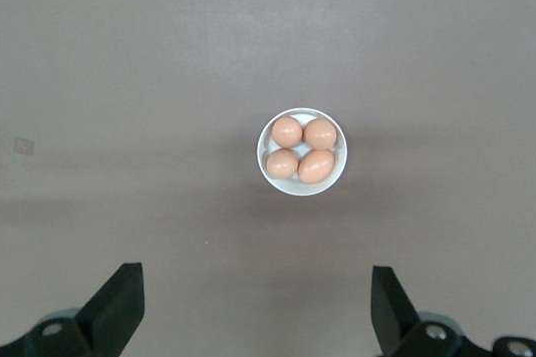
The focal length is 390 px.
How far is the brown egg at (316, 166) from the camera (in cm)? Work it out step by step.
Physical size ~ 4.3 cm
Edges: (316, 150), (316, 183)
Size in pixels = 183 - 150 = 33 px
Depth = focal length * physical size / size in pixels = 390 * 4.3 / 33 = 50.8 cm
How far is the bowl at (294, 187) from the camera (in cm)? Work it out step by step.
Physical size ~ 12.1 cm
Edges: (257, 151), (346, 151)
Size in pixels = 346 - 257 = 89 px
Depth = focal length * physical size / size in pixels = 390 * 12.1 / 89 = 53.0 cm
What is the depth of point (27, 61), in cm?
54.9
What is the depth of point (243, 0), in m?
0.533
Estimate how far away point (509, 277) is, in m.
0.589
